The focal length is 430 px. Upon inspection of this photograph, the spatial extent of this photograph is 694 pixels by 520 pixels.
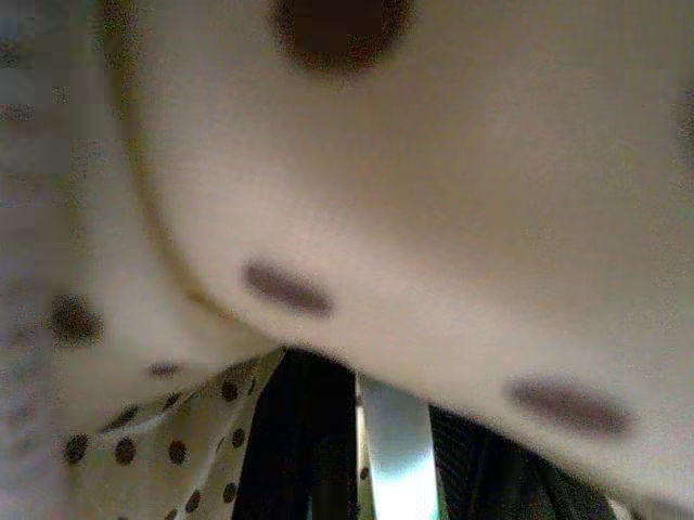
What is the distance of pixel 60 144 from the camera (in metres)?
0.038

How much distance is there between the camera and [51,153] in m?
0.038

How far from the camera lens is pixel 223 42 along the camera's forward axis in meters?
0.032

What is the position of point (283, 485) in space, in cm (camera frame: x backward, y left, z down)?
(-5.6, 0.8, 3.0)

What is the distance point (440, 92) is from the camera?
0.155 feet

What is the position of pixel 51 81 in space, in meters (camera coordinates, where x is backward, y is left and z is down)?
(-0.036, 0.025, -0.015)

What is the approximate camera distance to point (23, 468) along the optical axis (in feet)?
0.161

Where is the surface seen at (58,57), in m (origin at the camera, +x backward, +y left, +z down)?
(-0.036, 0.024, -0.017)

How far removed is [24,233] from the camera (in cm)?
3.7

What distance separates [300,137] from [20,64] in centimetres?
2.4

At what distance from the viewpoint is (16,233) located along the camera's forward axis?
3.7 cm

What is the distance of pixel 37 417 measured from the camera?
0.051 metres

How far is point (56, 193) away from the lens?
39 mm

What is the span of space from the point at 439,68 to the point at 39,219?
43mm
